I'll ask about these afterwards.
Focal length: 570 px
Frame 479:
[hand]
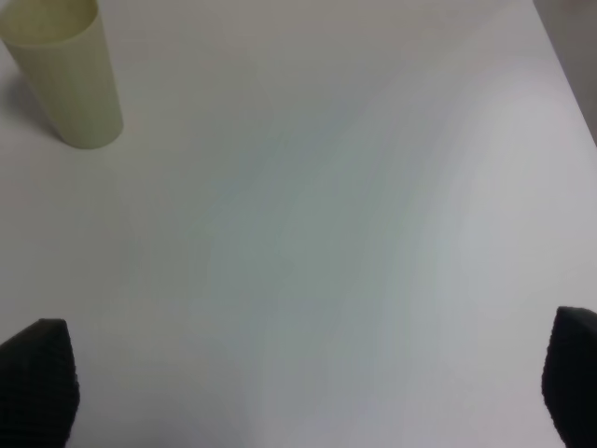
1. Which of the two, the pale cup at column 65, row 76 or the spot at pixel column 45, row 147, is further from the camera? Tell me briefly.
Farther: the spot at pixel column 45, row 147
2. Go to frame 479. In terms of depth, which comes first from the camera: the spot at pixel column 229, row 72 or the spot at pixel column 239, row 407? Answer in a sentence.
The spot at pixel column 239, row 407 is in front.
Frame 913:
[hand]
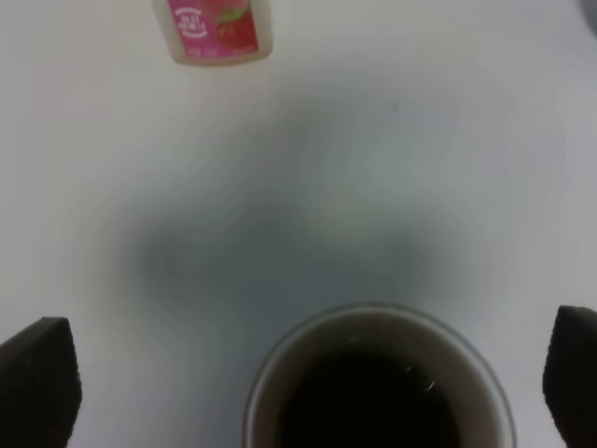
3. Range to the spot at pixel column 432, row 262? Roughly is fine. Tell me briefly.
Roughly 0.28 m from the viewpoint.
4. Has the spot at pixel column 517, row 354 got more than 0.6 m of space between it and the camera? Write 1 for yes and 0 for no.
0
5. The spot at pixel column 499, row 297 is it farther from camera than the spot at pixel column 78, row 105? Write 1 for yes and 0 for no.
0
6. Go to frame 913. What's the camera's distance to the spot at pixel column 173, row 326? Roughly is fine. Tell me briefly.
About 0.26 m from the camera.
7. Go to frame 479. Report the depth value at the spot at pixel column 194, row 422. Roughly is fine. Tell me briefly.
Somewhere near 0.35 m.
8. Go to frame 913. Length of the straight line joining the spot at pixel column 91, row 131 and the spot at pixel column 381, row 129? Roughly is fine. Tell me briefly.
Somewhere around 0.16 m.
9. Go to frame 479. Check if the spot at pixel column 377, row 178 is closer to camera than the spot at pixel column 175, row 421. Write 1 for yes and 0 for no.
0
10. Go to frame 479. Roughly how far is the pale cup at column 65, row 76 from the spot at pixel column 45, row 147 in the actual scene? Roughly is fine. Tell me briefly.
Just about 0.10 m.
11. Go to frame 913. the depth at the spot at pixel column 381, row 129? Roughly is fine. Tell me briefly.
Roughly 0.31 m.
